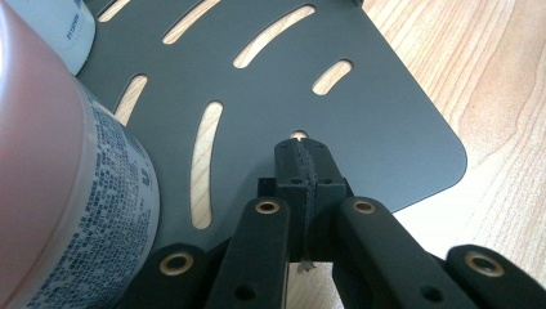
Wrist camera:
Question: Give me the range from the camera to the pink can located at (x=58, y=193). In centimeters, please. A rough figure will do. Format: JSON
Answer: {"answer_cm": 6}

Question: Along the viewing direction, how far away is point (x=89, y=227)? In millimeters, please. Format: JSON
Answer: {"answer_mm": 65}

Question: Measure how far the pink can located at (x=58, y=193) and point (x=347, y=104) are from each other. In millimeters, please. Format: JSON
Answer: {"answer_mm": 109}

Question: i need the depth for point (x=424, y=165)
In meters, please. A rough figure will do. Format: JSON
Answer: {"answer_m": 0.11}

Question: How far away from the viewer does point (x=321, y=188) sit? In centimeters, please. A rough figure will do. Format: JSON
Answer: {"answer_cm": 7}

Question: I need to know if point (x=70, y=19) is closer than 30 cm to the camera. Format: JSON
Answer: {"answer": true}

